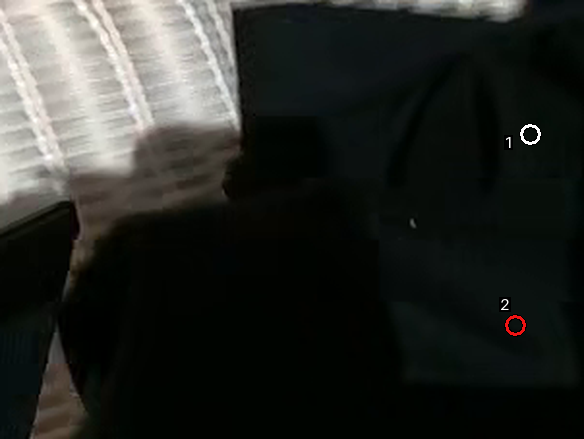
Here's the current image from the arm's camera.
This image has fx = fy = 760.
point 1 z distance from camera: 171 mm.
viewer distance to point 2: 155 mm.
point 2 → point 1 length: 45 mm.
